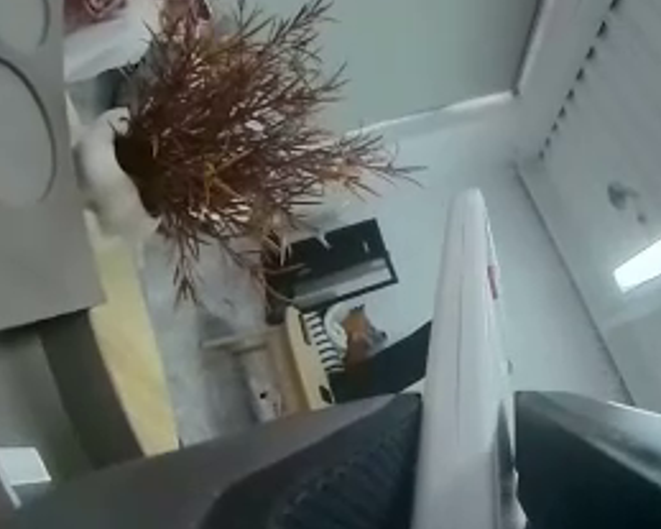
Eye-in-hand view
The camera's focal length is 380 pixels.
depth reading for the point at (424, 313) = 3.37 metres.
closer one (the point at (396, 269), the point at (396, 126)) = The point at (396, 126).
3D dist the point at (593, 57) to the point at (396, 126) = 1.67 metres.
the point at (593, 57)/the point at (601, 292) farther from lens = The point at (601, 292).
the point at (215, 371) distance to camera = 2.04 metres.
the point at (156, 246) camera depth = 1.90 metres.
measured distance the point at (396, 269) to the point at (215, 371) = 1.96 metres.
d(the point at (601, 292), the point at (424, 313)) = 1.66 metres.
